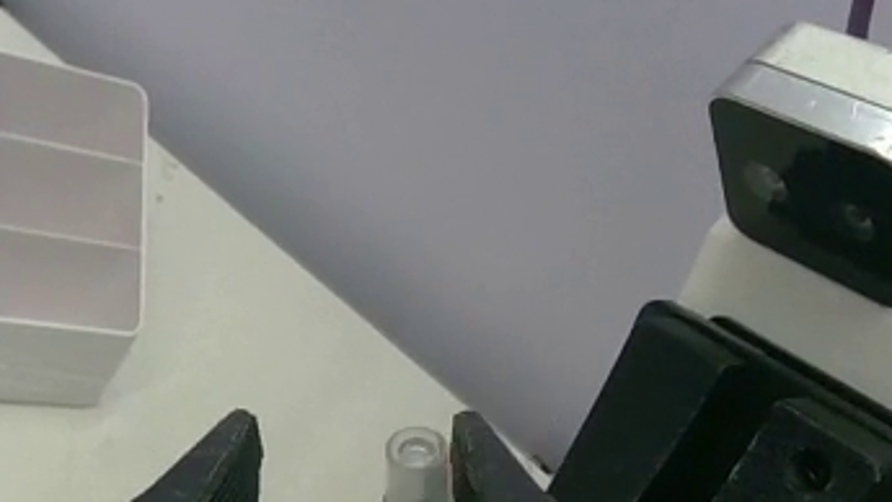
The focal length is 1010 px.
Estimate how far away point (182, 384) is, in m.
0.655
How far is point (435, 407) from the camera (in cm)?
76.3
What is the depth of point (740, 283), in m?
0.201
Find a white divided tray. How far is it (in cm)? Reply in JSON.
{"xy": [53, 322], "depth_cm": 54.1}
